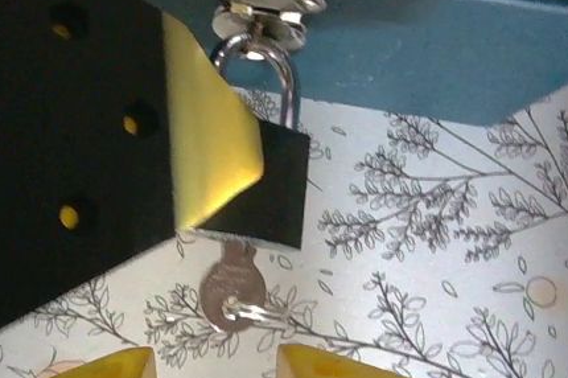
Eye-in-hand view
1. After turning this image 90 degrees to the right, is the blue painted tin at [404, 44] in the bottom or top half?
bottom
2. Which side edge, left or right, would the blue painted tin at [404, 44] leave the frame through if it took the shortest horizontal path out?
right
